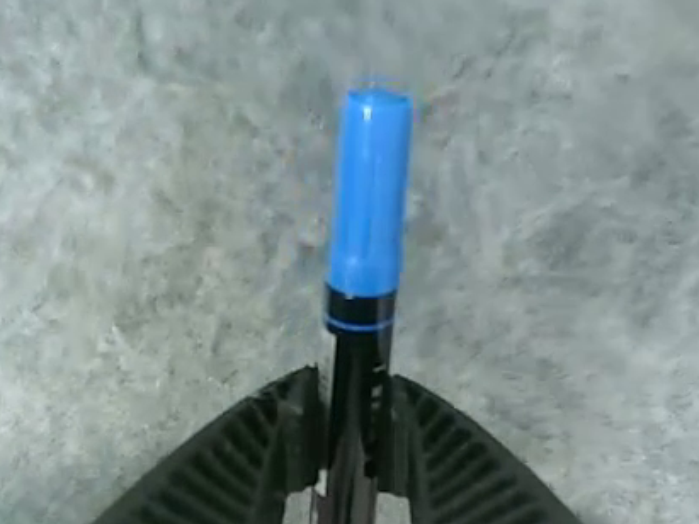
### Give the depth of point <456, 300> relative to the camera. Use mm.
230 mm

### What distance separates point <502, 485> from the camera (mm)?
102 mm

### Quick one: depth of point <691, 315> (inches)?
8.7 in

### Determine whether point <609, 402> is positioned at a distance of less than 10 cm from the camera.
No

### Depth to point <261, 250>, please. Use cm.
23.6 cm

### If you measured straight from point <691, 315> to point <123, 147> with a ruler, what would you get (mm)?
177 mm

